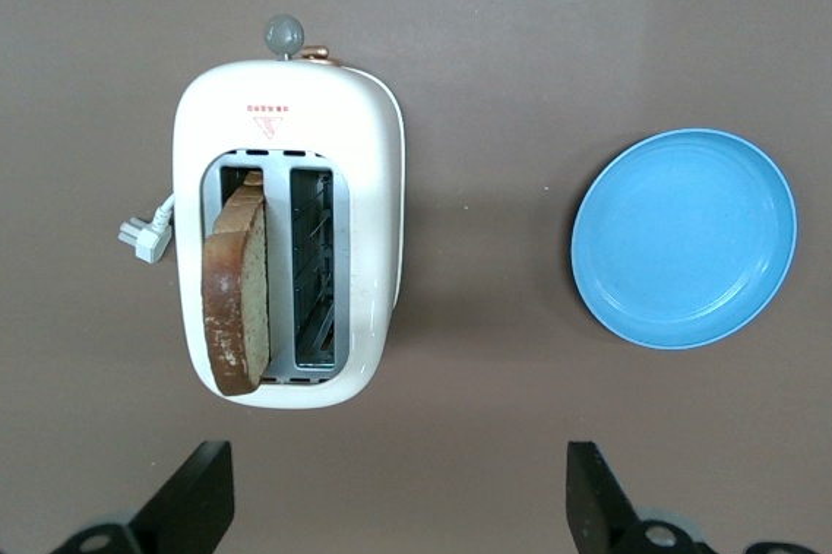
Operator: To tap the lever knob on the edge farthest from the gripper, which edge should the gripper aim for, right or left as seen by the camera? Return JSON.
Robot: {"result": "left"}
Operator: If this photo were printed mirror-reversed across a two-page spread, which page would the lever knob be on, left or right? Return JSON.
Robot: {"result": "right"}
